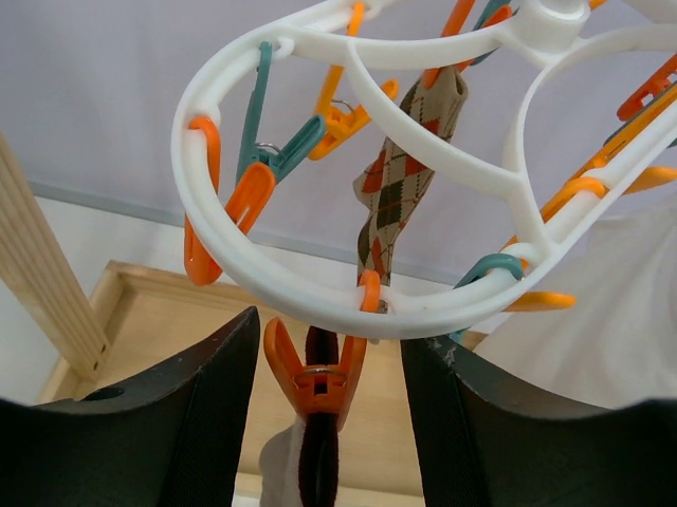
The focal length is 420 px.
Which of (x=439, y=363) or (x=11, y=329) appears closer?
(x=439, y=363)

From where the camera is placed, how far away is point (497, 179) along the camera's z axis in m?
0.123

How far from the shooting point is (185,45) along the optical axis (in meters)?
0.447

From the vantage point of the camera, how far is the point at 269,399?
1.713 feet

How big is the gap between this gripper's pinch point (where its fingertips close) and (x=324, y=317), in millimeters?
50

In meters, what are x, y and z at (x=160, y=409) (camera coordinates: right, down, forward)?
(-0.029, 0.024, 0.066)

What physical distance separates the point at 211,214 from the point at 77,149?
0.589 meters

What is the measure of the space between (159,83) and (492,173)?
481 mm

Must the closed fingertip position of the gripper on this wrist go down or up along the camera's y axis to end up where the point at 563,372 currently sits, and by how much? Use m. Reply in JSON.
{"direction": "down", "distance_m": 0.099}

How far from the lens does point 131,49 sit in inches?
17.92

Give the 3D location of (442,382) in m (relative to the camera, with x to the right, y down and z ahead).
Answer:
(0.023, 0.028, 0.092)

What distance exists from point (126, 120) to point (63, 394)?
13.36 inches

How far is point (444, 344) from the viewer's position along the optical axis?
105 millimetres

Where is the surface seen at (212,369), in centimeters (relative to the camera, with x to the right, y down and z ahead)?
(-2.8, 2.5, 9.2)

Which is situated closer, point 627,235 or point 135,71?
point 627,235

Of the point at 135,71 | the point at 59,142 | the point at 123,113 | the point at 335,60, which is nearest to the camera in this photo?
the point at 335,60

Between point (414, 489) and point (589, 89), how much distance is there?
504mm

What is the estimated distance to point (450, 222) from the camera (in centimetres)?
63.2

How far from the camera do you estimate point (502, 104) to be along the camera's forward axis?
47.1 centimetres

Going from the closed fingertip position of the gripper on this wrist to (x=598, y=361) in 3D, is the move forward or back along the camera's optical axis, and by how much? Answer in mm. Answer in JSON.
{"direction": "forward", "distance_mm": 231}

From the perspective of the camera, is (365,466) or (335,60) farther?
(365,466)

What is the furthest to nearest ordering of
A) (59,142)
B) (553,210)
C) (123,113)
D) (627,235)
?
(59,142), (123,113), (627,235), (553,210)

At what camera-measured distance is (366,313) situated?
0.098 meters

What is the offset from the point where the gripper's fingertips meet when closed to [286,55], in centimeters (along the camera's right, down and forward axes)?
(-1.6, -9.5, 0.4)

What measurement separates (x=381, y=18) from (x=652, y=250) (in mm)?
328

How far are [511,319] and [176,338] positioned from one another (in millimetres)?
420

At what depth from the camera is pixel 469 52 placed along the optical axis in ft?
0.526
